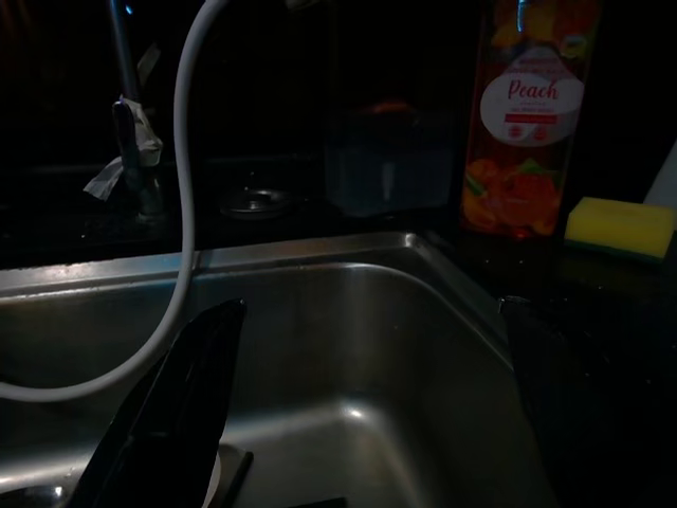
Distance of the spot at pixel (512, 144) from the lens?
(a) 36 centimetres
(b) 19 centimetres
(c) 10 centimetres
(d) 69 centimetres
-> a
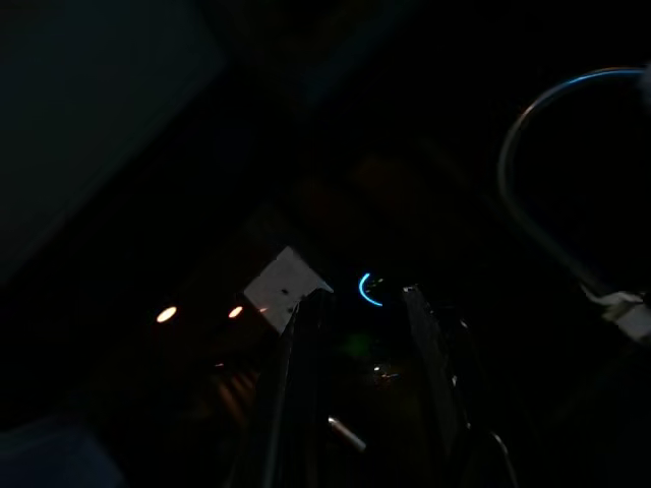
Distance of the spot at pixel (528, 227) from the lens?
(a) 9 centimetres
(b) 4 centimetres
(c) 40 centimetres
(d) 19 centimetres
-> c
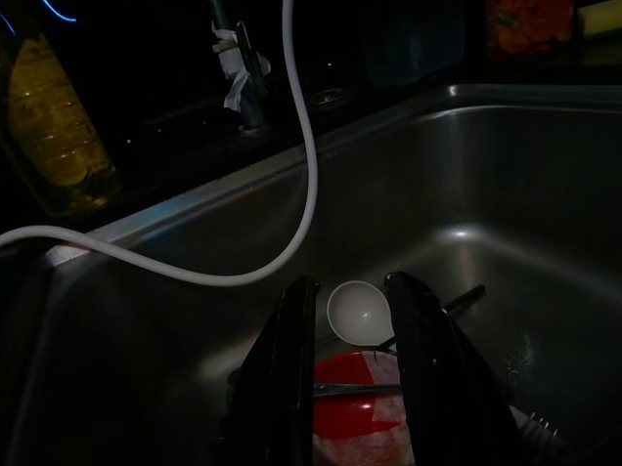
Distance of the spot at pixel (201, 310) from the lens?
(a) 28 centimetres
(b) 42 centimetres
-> b
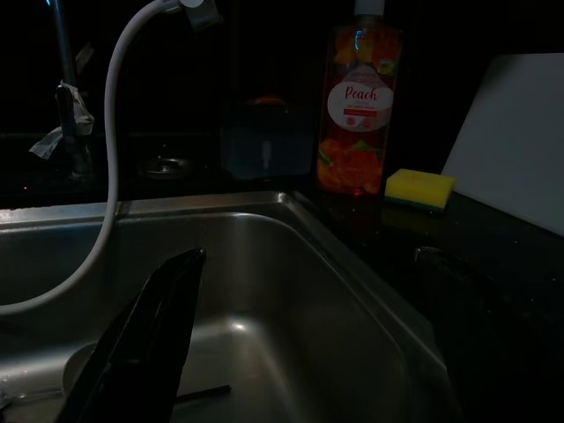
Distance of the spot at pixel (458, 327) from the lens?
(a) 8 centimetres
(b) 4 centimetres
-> a
